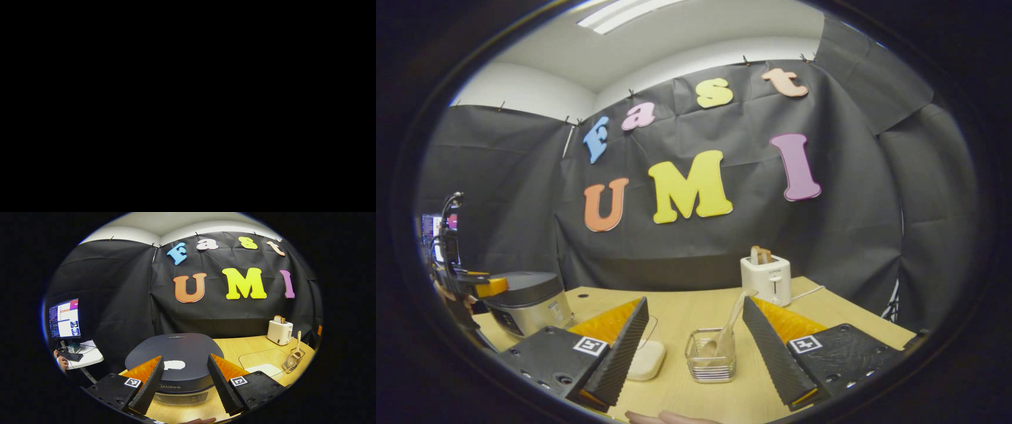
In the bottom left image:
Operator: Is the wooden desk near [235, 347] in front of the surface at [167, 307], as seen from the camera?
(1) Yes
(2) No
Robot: (1) Yes
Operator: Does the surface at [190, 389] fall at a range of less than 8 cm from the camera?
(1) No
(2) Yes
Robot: (1) No
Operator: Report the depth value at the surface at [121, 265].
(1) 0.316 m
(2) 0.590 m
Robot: (2) 0.590 m
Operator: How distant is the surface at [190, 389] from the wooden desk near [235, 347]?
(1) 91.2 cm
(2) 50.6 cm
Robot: (2) 50.6 cm
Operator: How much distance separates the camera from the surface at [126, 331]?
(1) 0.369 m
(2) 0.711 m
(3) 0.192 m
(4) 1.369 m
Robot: (2) 0.711 m
